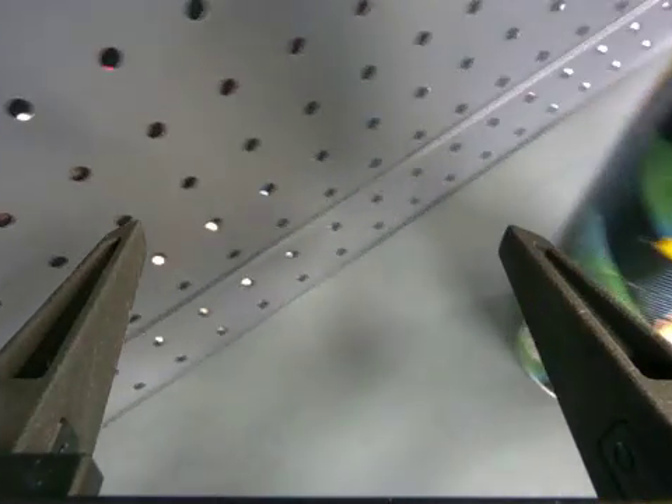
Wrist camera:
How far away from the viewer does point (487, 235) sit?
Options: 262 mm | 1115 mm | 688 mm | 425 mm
262 mm
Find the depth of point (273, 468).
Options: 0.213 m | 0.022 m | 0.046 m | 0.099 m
0.213 m
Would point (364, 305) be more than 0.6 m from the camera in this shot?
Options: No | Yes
No
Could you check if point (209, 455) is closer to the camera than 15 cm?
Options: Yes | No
No
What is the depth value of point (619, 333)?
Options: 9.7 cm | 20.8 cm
9.7 cm
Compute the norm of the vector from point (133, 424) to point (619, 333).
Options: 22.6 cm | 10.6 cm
22.6 cm
